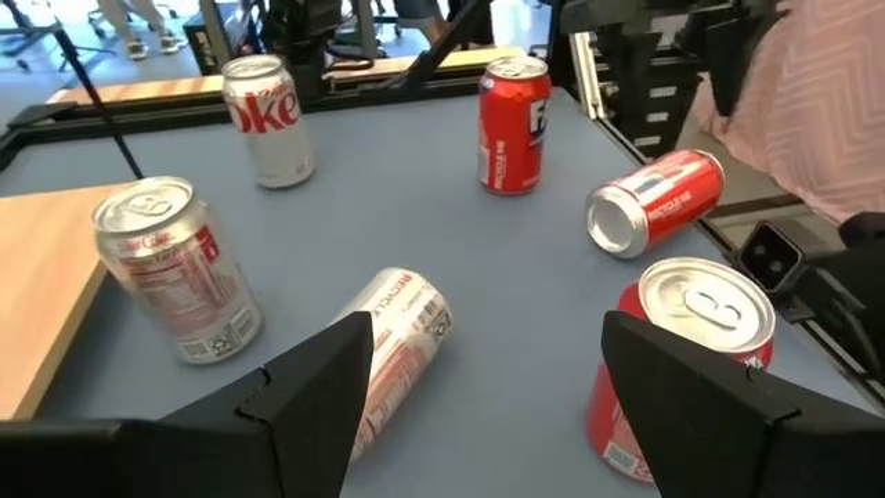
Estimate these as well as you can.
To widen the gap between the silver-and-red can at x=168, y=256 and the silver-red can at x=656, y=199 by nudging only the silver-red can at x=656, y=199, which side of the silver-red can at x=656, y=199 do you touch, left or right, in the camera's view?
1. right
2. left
2.
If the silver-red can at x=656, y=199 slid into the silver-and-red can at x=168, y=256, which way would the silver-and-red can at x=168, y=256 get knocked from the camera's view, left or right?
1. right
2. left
2.
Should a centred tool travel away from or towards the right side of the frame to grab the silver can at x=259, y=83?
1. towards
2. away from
2.
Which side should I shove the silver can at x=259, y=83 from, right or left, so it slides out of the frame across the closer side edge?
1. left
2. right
2.
